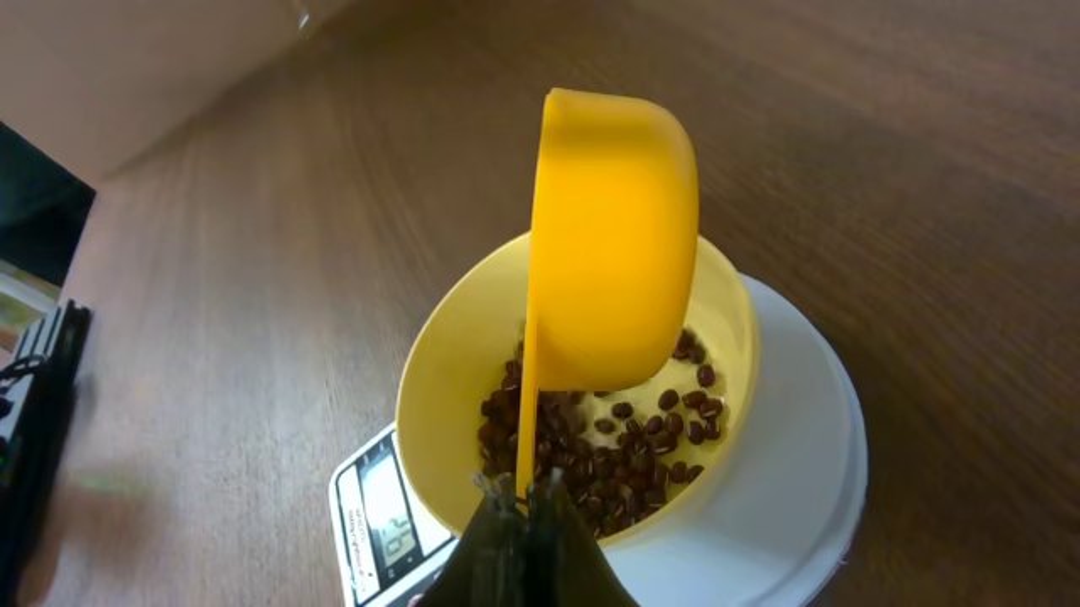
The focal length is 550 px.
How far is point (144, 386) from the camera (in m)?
0.428
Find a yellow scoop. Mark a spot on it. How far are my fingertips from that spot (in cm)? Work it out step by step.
Where the fingertips would meet: at (534, 503), depth ≈ 9.5 cm
Yellow scoop: at (613, 247), depth ≈ 11.0 cm
Ahead = object depth - fingertip depth = 11.0 - 9.5 = 1.5 cm
Right of the fingertips ≈ 1.6 cm
Down from the fingertips ≈ -4.6 cm
Straight-line distance = √(ahead² + right² + down²) = √(1.5² + 1.6² + (-4.6)²) = 5.1 cm
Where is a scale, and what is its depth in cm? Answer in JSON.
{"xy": [751, 553], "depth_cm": 16.1}
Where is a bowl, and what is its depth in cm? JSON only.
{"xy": [469, 334], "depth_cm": 21.5}
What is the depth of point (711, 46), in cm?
37.6
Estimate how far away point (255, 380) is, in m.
0.373
